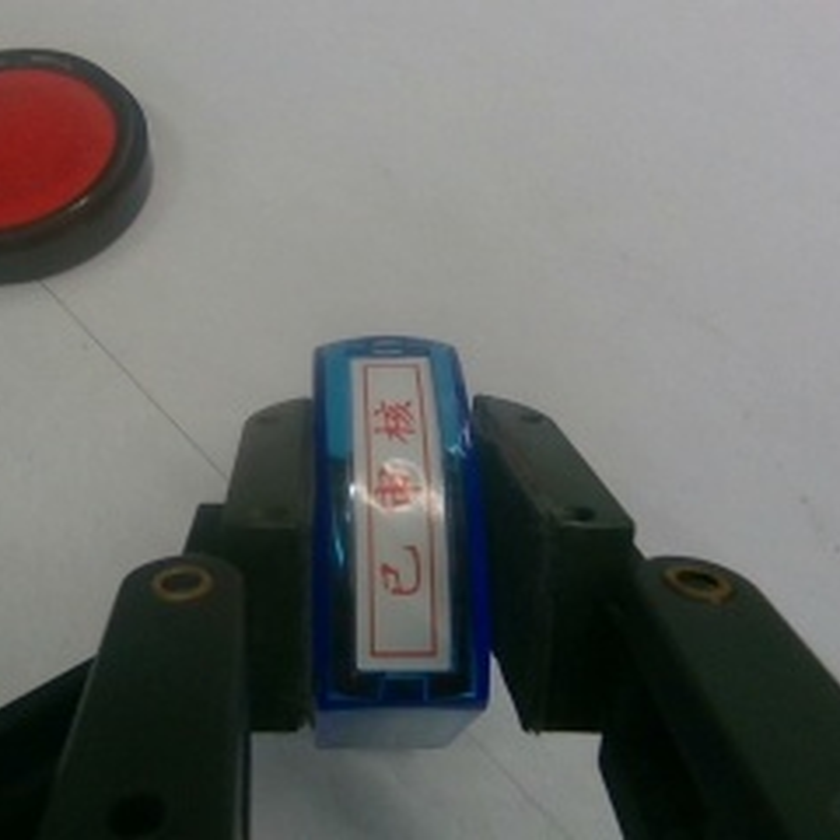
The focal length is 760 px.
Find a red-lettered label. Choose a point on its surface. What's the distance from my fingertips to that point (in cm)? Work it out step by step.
Where the fingertips would meet: at (384, 463), depth ≈ 11.2 cm
Red-lettered label: at (404, 617), depth ≈ 8.0 cm
Ahead = object depth - fingertip depth = 8.0 - 11.2 = -3.2 cm
Right of the fingertips ≈ 0.0 cm
Down from the fingertips ≈ 1.5 cm
Total distance = √(ahead² + right² + down²) = √((-3.2)² + 0.0² + 1.5²) = 3.5 cm
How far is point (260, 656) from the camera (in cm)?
7.6
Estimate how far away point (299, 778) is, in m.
0.135
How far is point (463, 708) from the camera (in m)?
0.080
